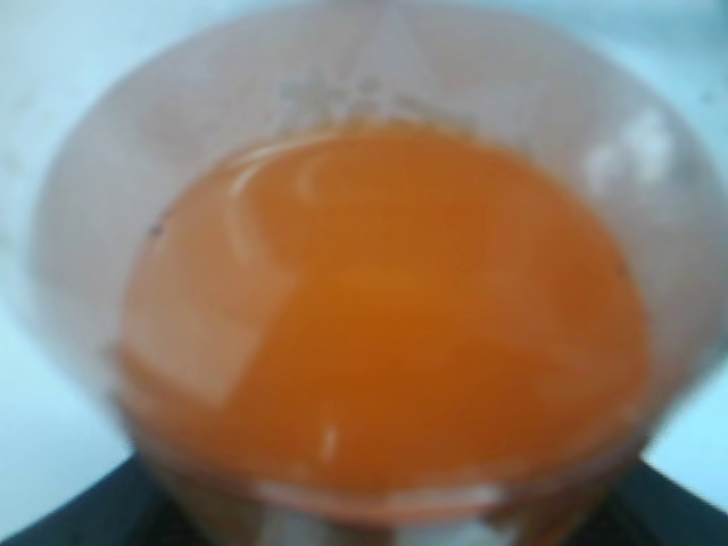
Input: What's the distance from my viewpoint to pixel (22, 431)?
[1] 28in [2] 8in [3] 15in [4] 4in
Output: [2] 8in
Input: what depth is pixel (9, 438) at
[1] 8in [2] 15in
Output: [1] 8in
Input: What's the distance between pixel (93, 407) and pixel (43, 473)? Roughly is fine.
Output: 1in
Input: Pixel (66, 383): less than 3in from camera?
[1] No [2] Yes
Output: [1] No
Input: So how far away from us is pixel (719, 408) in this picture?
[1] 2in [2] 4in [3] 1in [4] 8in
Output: [4] 8in
